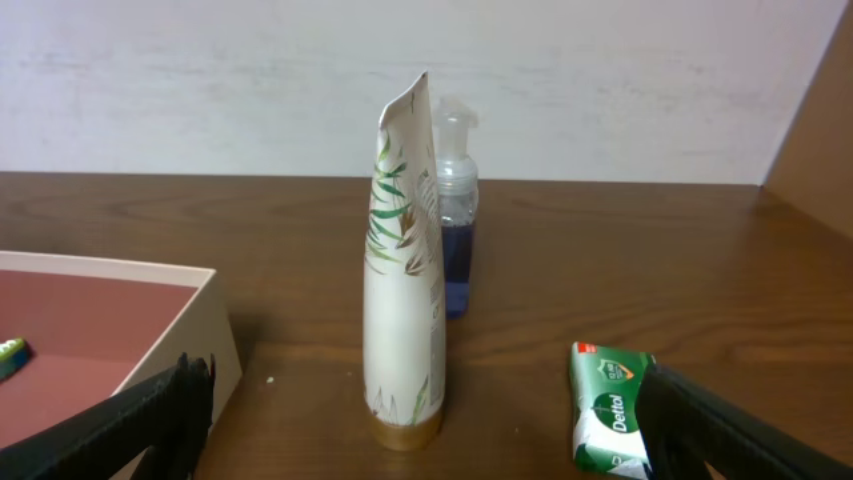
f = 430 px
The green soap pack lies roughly 23.5 centimetres from the fingertips.
